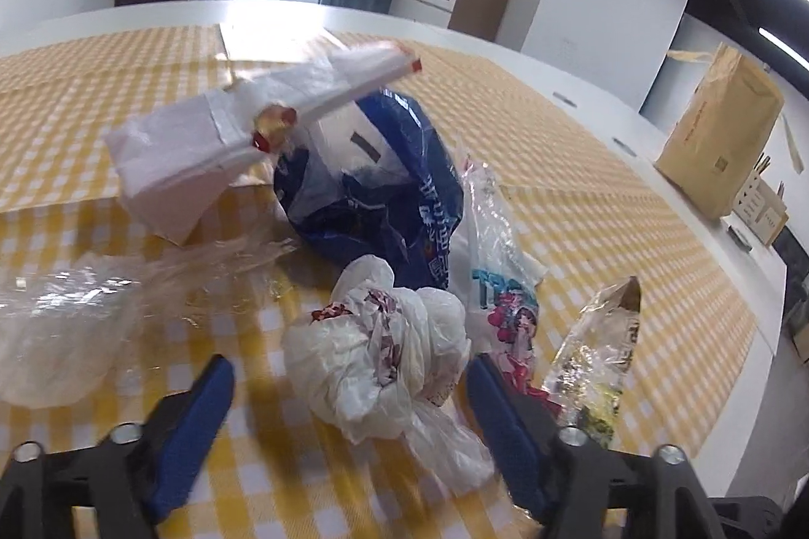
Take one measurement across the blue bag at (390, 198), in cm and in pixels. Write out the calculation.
Physical size ~ 7.8 cm
Edges: (304, 240), (454, 169)
Apparent size = sqrt((454 - 304)**2 + (240 - 169)**2) = 166 px
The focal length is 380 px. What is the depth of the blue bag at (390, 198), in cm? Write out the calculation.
Distance from the camera = focal length * physical size / apparent size = 380 * 7.8 / 166 = 17.9 cm
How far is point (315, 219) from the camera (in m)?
0.17
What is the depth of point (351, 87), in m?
0.10
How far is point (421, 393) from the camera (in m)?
0.11
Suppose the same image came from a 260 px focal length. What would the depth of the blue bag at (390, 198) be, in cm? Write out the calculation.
Distance from the camera = focal length * physical size / apparent size = 260 * 7.8 / 166 = 12.2 cm
